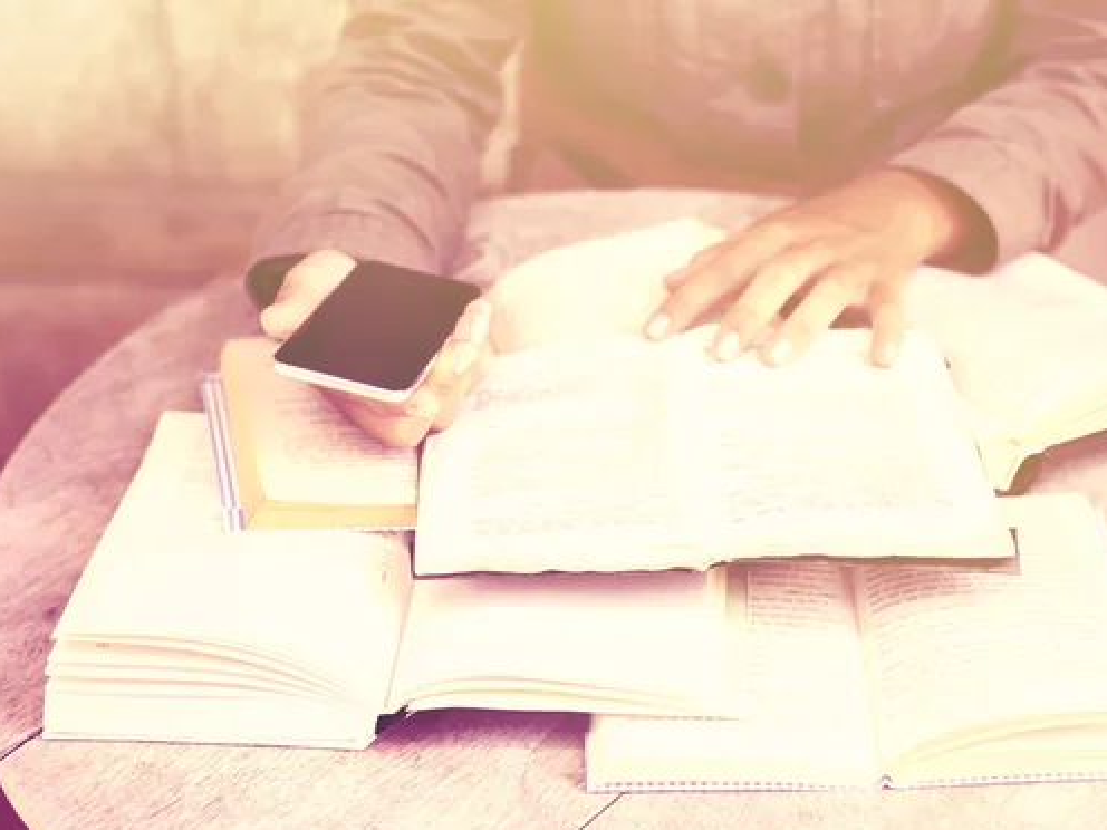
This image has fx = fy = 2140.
A grasp on the smartphone at (376, 331) requires a jaw opening of about 2.6 inches.
The real-world distance between the smartphone at (376, 331) and the book page at (239, 578) is approximately 5.6 inches.
In real life, the open book at (353, 628) is about 11.8 inches long.
The width of the book page at (239, 578) is 5.5 inches.
The z-distance from the camera to the open book at (353, 628) is 37.4 inches.
Looking through the camera, the book page at (239, 578) is about 38.1 inches away.
